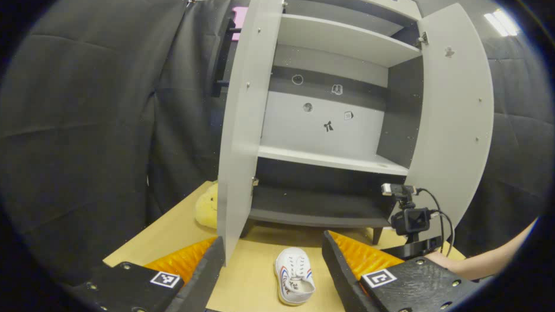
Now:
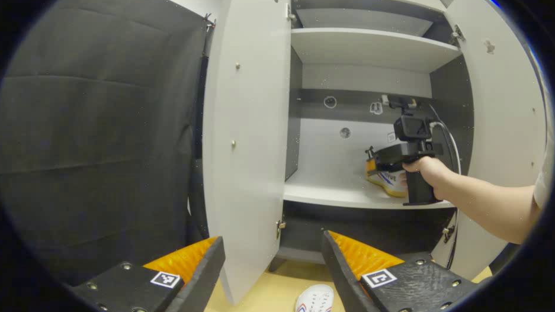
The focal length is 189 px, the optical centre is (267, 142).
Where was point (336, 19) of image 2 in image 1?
[318, 11]
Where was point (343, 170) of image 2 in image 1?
[305, 136]
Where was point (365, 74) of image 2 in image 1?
[332, 60]
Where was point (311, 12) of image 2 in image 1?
[298, 2]
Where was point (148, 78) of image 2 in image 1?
[123, 43]
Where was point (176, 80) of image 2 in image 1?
[150, 48]
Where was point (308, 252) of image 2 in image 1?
[278, 213]
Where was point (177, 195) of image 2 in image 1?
[138, 164]
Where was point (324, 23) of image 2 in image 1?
[305, 13]
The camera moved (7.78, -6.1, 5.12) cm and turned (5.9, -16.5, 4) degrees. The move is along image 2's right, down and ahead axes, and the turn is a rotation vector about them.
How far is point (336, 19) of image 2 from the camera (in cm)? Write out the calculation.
Same point in image 1: (318, 11)
Lens distortion: too large to triangulate
Depth by eye ~ 47.6 cm
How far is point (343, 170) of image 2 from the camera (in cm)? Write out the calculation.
Same point in image 1: (305, 136)
Lens distortion: too large to triangulate
Depth by eye ~ 56.4 cm
